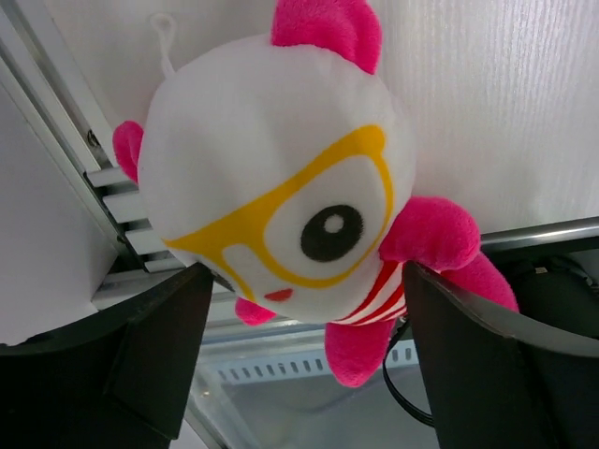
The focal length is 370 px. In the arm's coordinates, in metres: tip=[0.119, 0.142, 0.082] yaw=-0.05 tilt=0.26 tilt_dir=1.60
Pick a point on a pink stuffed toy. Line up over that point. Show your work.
Pink stuffed toy: pixel (271, 163)
Where the gripper would land: (306, 272)
Error right in the picture ~ -0.010 m
Error up in the picture ~ 0.055 m
Picture right, in the arm's axes = (cos(yaw), sin(yaw)) = (cos(-0.05), sin(-0.05)) = (0.999, -0.050)
Picture up, in the arm's axes = (-sin(yaw), cos(yaw)) = (0.050, 0.999)
Move = error right * picture right + error up * picture up = -0.010 * (0.999, -0.050) + 0.055 * (0.050, 0.999) = (-0.007, 0.055) m
Target = tip + move = (0.119, 0.142) + (-0.007, 0.055) = (0.112, 0.197) m
Distance to move = sqrt((-0.007)**2 + 0.055**2) = 0.055 m
Already lined up (within 0.02 m)? 0.055 >= 0.02, so no
